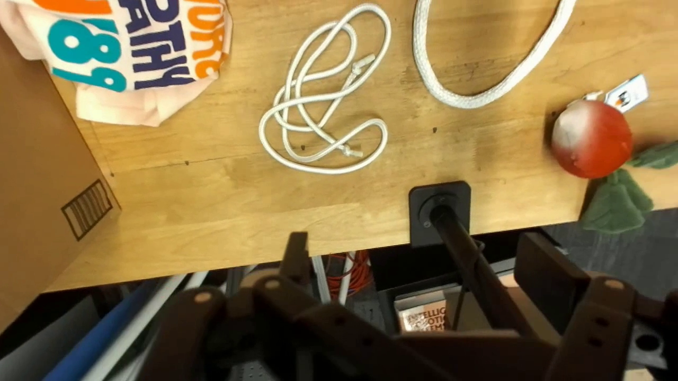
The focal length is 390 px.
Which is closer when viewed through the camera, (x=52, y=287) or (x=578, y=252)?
(x=52, y=287)

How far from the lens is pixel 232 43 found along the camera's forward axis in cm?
39.9

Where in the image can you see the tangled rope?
(318, 99)

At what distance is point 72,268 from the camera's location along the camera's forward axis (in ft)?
1.614

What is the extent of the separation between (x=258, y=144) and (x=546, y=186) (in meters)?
0.362

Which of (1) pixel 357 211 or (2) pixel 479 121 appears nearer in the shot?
(2) pixel 479 121

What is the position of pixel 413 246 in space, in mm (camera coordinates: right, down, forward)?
(97, 71, 511)

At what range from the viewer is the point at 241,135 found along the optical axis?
0.440 m

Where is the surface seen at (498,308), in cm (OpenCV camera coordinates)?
(13.1, 9.6, 32.3)

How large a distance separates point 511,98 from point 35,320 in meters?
0.780

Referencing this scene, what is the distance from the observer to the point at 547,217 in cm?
51.3

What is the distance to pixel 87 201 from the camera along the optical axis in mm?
404

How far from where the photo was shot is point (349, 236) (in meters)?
0.505

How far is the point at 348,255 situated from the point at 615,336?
1469 mm

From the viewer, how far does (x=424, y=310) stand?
3.279 feet

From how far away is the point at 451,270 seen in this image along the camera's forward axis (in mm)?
1041

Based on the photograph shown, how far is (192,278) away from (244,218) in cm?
65.7

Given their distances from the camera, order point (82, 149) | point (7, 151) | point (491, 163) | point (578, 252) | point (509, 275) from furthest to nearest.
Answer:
point (578, 252) > point (509, 275) > point (491, 163) > point (82, 149) > point (7, 151)
